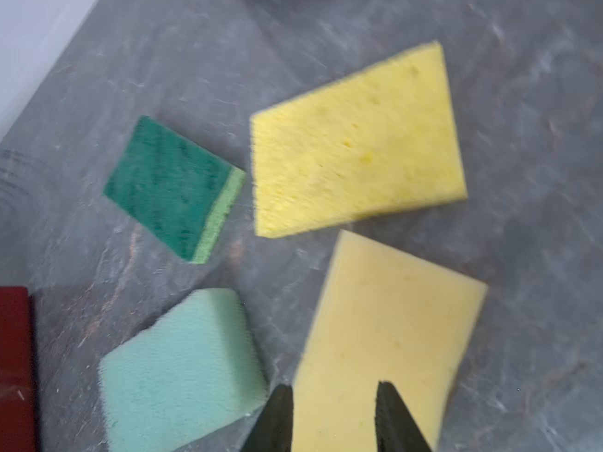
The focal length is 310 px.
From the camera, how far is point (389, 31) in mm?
185

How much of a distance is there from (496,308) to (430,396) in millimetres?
49

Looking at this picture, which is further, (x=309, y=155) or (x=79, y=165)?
(x=79, y=165)

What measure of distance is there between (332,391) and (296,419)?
25mm

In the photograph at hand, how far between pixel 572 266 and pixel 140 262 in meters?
0.291

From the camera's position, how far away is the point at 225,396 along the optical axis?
178 mm

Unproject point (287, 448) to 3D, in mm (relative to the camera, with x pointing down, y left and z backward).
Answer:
(56, 3, -86)

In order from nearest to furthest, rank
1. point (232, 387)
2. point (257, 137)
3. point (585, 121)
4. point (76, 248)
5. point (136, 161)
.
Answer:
point (585, 121)
point (232, 387)
point (257, 137)
point (136, 161)
point (76, 248)

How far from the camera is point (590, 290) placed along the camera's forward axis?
117mm

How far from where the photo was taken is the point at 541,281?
127 millimetres

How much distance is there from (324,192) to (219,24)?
18.8 cm

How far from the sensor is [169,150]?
0.794ft

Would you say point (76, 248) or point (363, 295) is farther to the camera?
point (76, 248)

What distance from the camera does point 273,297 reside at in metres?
0.202

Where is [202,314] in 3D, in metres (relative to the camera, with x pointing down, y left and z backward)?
(0.049, 0.057, -0.193)

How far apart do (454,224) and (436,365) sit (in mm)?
64

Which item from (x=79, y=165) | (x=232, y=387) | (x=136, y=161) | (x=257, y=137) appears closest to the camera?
(x=232, y=387)

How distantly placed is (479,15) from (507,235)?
0.113 meters

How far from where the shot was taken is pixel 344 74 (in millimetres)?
198

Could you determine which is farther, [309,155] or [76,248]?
[76,248]

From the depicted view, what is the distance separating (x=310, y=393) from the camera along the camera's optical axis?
0.161 metres

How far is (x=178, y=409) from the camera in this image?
0.194 meters

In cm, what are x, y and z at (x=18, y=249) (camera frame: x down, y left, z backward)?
(2.4, 31.5, -38.8)
